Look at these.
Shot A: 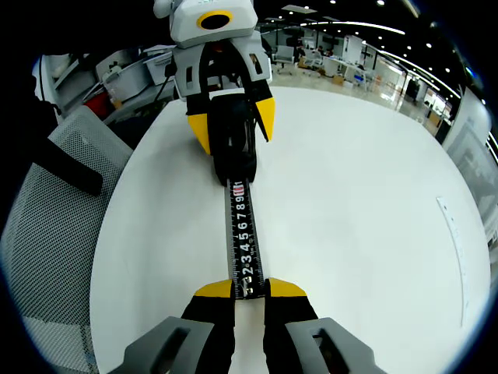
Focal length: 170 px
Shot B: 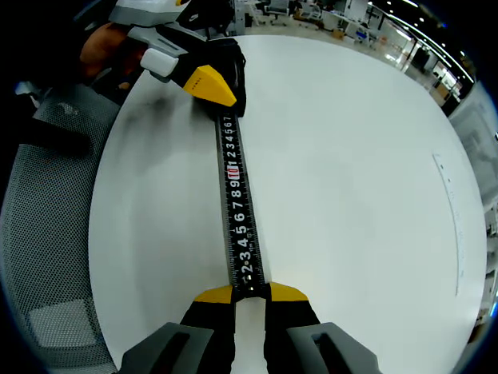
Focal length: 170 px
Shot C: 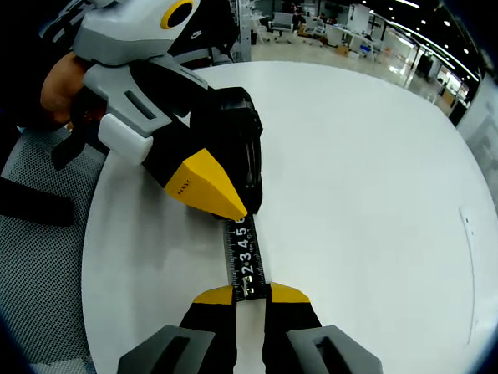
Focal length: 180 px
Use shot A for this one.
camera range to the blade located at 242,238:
13.7 cm.
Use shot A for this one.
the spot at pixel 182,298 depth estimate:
11.7 cm.
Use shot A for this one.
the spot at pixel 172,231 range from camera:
15.4 cm.
